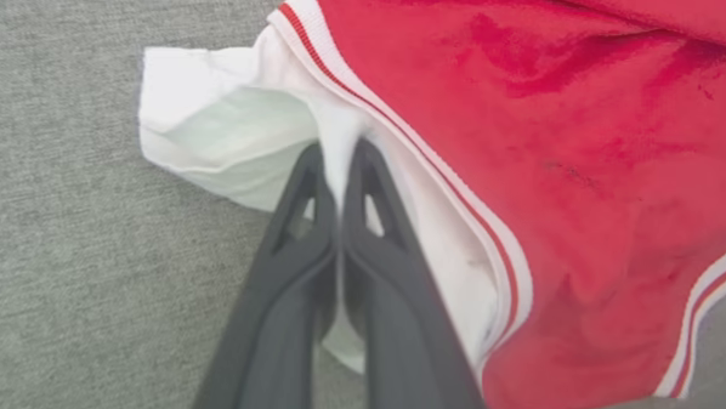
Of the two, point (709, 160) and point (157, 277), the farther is point (709, 160).
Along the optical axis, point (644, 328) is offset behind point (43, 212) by 0.048 metres.
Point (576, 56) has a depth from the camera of 0.229 metres.
